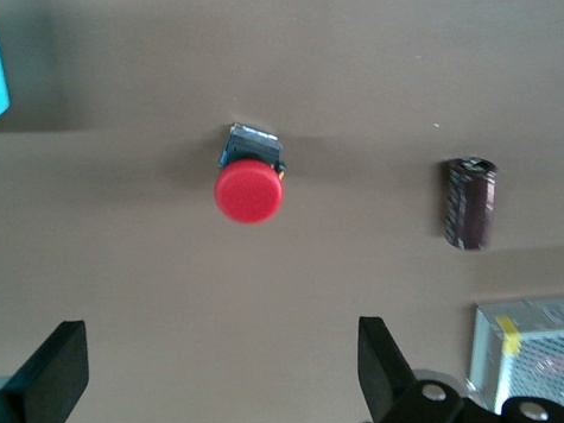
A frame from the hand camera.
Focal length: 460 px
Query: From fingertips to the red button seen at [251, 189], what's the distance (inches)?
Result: I'd put it at 4.0 inches.
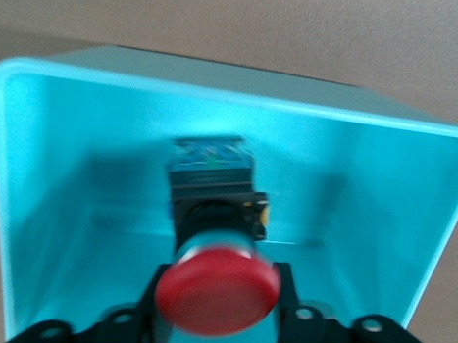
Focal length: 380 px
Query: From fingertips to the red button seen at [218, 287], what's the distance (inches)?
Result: I'd put it at 2.1 inches.
